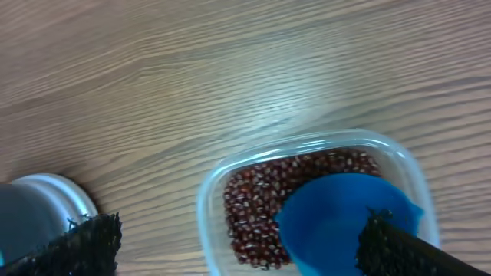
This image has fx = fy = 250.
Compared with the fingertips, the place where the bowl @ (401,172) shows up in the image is higher.
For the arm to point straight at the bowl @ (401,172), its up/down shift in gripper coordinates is 20 millimeters down.
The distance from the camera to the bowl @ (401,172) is 168 millimeters.
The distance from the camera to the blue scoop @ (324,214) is 174 millimeters.
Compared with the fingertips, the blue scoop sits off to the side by 57 millimeters right.
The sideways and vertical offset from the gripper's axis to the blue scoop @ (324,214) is 57 millimeters right and 50 millimeters down.
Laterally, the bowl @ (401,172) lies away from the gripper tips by 107 millimeters right.
